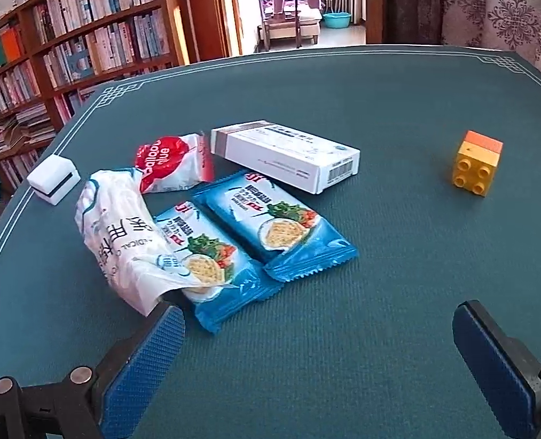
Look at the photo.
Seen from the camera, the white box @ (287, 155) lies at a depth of 22 cm.
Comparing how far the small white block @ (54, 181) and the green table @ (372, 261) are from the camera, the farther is the small white block.
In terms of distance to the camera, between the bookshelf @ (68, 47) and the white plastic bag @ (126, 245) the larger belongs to the bookshelf.
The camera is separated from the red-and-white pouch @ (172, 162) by 26 cm.
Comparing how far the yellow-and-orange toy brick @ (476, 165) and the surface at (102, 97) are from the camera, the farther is the surface at (102, 97).
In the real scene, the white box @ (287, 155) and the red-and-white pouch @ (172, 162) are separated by 10 cm, point to point.
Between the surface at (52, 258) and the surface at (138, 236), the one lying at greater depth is the surface at (52, 258).
